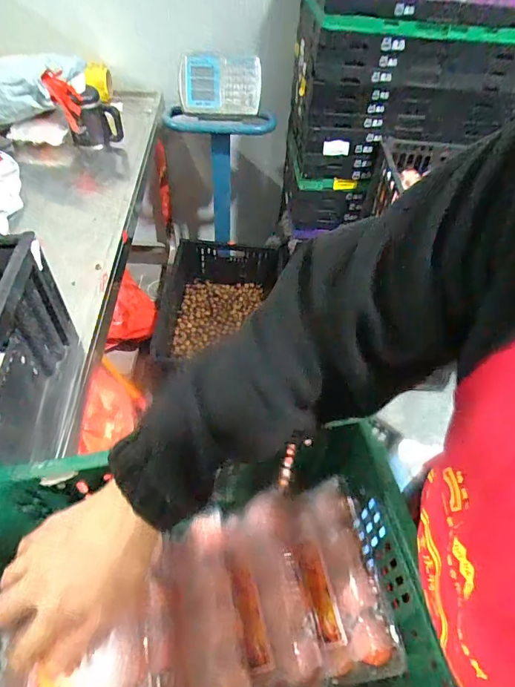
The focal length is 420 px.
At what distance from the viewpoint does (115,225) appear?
95.0 centimetres

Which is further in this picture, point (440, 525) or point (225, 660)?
point (225, 660)

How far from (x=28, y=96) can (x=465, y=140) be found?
1.231 meters

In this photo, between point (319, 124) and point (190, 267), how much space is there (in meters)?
0.674

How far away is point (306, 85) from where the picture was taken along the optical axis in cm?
126.0

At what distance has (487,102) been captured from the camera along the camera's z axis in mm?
1240

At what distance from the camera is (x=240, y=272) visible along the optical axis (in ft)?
5.412

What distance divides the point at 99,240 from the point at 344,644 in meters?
0.828

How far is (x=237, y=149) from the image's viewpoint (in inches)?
56.98

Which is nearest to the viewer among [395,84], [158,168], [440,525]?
[440,525]

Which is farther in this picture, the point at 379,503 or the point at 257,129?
the point at 257,129

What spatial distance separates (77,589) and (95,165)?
1.118 meters

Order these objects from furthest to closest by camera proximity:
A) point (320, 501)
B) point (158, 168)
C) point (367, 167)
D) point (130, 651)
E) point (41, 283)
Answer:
1. point (158, 168)
2. point (367, 167)
3. point (41, 283)
4. point (320, 501)
5. point (130, 651)

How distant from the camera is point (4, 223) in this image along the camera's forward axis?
92.7cm

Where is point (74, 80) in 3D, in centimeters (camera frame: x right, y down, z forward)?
(-46.6, -67.0, 108.0)

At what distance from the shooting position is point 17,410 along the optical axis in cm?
57.9

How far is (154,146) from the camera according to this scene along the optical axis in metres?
1.400

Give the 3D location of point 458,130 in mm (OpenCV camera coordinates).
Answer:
(594, -632, 1257)

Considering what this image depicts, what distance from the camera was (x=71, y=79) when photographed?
108.1cm

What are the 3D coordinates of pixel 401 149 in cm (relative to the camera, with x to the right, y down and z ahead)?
(42.0, -56.8, 124.3)

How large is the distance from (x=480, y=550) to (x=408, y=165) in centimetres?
128.3

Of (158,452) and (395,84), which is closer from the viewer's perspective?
(158,452)

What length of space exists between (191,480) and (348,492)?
272mm
